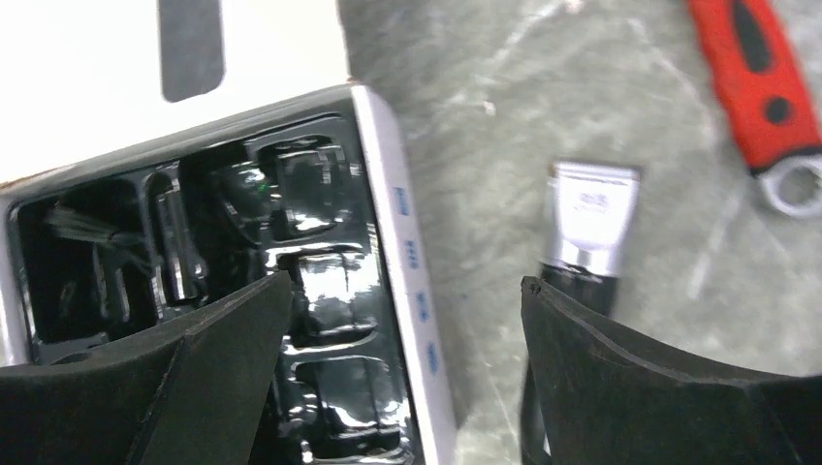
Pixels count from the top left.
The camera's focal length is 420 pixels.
Operator: Suppose you drive the end effector forward by 2.3 inches. Would you still come up short of the red-handled wrench at pixel (x=756, y=77)?
1: No 2: Yes
Robot: 2
Operator: right of the claw: the red-handled wrench at pixel (x=756, y=77)?
1: No 2: Yes
Robot: 2
